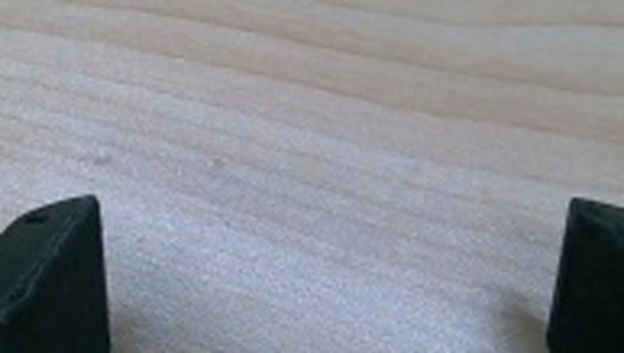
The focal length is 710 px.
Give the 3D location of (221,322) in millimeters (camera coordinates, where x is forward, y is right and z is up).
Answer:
(104, -14, -22)

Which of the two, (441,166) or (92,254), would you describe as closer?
(92,254)

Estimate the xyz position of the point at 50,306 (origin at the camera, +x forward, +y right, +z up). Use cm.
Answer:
(7.1, -2.7, -1.3)

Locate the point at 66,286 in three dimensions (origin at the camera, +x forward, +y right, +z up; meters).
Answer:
(0.075, -0.027, -0.012)

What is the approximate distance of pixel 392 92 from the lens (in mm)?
129

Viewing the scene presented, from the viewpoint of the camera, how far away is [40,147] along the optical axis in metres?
0.119

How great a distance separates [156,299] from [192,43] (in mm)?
52

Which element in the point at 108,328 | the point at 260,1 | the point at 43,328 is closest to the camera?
the point at 43,328

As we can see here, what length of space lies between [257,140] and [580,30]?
0.067 m

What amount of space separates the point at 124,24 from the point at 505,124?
2.88 inches

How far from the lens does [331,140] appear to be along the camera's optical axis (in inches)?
4.83

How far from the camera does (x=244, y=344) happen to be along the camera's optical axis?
0.335 ft

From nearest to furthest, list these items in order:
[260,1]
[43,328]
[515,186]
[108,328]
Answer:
[43,328] → [108,328] → [515,186] → [260,1]

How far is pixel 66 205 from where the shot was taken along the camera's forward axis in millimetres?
85

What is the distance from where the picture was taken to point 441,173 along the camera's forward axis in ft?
0.395

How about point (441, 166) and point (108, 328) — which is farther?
point (441, 166)

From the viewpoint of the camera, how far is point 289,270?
0.358ft

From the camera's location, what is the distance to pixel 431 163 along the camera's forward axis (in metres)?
0.121

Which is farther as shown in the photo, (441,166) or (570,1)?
(570,1)

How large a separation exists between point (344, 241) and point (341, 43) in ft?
0.137

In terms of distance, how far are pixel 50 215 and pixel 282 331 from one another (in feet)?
0.128

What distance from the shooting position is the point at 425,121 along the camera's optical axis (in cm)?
12.6
